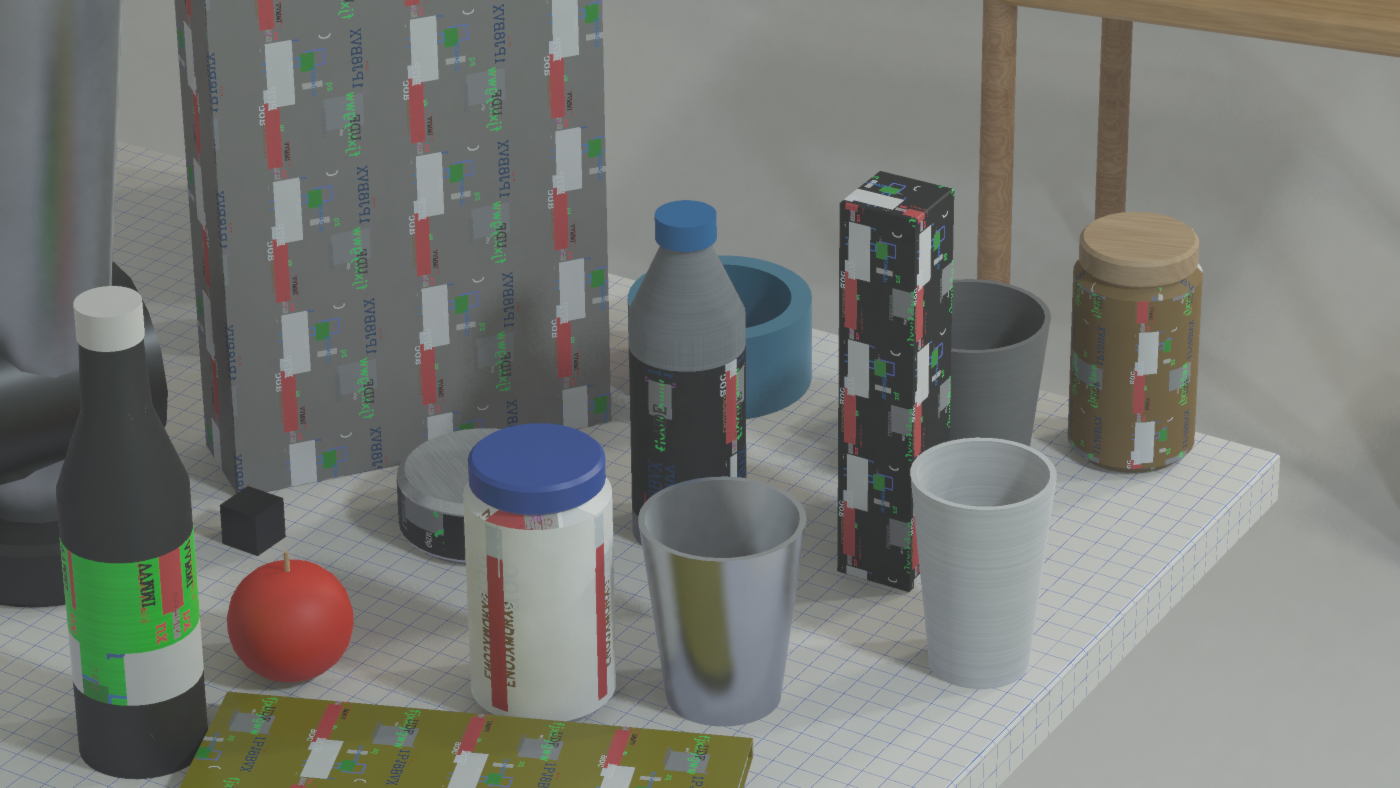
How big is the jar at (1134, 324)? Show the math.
True size ≈ 13.3 cm
Edge pixels: (1128, 472), (1140, 212)
Apparent size = √((1140 - 1128)² + (472 - 212)²) = 260 px
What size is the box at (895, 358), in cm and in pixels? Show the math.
True size ≈ 20.9 cm
Edge pixels: (894, 587), (896, 175)
Apparent size = √((896 - 894)² + (587 - 175)²) = 412 px
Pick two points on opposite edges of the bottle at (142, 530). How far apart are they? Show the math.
True size ≈ 5.9 cm
Edge pixels: (60, 537), (192, 527)
Apparent size = √((192 - 60)² + (537 - 527)²) = 132 px
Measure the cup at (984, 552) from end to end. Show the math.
True size ≈ 11.8 cm
Edge pixels: (984, 438), (984, 688)
Apparent size = 688 - 438 = 250 px
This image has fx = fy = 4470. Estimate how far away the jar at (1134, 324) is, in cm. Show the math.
Distance = focal length · true size / apparent size = 4470 · 13.3 / 260 = 228.7 cm
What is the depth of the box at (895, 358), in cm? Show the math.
Distance = focal length · true size / apparent size = 4470 · 20.9 / 412 = 226.8 cm
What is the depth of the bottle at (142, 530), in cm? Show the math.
Distance = focal length · true size / apparent size = 4470 · 5.9 / 132 = 199.8 cm
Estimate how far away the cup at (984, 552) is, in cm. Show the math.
Distance = focal length · true size / apparent size = 4470 · 11.8 / 250 = 211.0 cm
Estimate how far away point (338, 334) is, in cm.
225.3
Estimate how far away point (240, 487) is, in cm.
227.2
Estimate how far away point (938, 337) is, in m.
2.144
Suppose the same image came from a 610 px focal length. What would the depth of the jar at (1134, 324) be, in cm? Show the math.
Distance = focal length · true size / apparent size = 610 · 13.3 / 260 = 31.2 cm
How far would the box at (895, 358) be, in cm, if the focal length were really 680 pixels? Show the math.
Distance = focal length · true size / apparent size = 680 · 20.9 / 412 = 34.5 cm
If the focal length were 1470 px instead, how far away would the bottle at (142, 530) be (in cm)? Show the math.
Distance = focal length · true size / apparent size = 1470 · 5.9 / 132 = 65.7 cm
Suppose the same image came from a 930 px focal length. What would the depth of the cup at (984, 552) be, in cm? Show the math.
Distance = focal length · true size / apparent size = 930 · 11.8 / 250 = 43.9 cm
